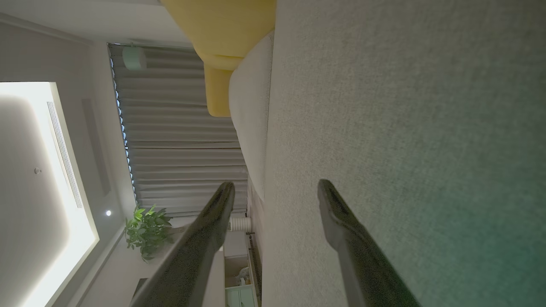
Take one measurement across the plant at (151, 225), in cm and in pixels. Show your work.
Actual size ≈ 74.5 cm
Edges: (133, 248), (164, 209)
Size in the image = sqrt((164 - 133)^2 + (248 - 209)^2) = 50 px
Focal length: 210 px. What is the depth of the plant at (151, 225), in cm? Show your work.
Depth = focal length * actual size / size in the image = 210 * 74.5 / 50 = 312.9 cm
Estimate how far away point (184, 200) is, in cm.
412.5
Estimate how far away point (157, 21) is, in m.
1.90
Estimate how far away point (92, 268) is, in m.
2.84
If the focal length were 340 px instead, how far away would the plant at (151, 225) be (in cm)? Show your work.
Depth = focal length * actual size / size in the image = 340 * 74.5 / 50 = 506.6 cm
